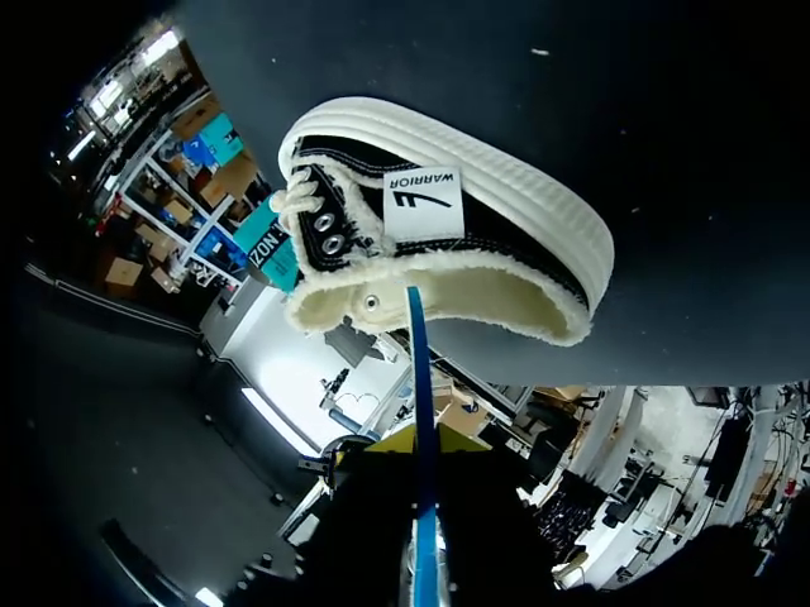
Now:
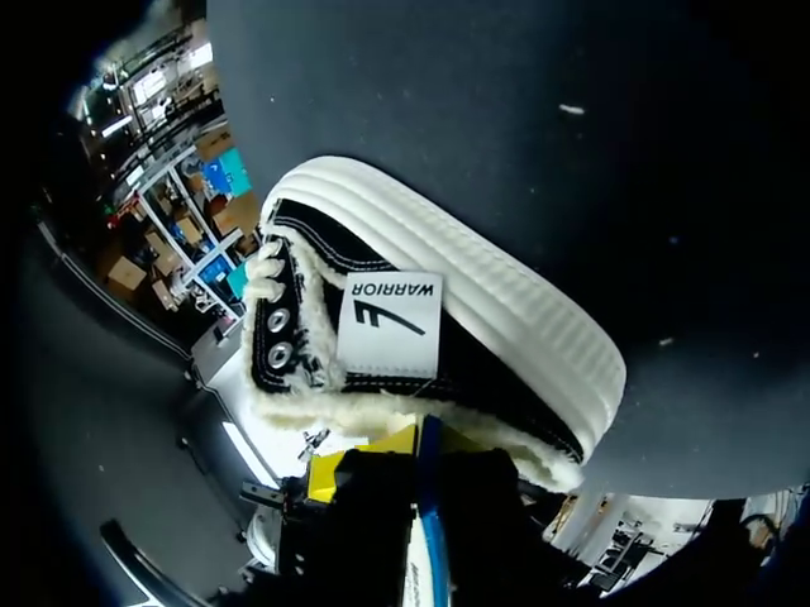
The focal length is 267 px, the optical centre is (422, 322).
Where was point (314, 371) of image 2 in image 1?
[368, 246]
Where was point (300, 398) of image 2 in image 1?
[360, 267]
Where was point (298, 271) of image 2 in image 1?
[334, 184]
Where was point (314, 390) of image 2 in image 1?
[372, 258]
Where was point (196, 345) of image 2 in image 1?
[204, 321]
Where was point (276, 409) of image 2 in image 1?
[338, 282]
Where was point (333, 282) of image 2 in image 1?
[369, 185]
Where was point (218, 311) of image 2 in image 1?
[220, 282]
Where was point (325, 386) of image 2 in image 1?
[381, 253]
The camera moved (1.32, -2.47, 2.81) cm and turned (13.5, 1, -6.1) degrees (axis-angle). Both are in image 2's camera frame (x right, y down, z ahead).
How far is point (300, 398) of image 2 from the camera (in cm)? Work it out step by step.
Match in image 1: (360, 267)
Lens distortion: too large to triangulate
Depth ≈ 7.6 cm
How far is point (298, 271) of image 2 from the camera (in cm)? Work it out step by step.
Match in image 1: (334, 184)
Lens distortion: too large to triangulate
Depth ≈ 10.9 cm
